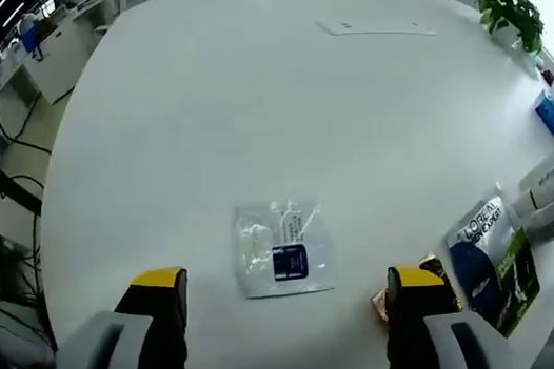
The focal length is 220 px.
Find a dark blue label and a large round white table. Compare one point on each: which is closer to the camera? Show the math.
Dark blue label: pixel (283, 248), depth ≈ 14.1 cm
Large round white table: pixel (263, 105), depth ≈ 20.3 cm
Comparison: 14.1 < 20.3
Answer: dark blue label
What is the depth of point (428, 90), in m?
0.230
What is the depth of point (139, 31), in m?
0.330
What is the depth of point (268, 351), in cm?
10.6
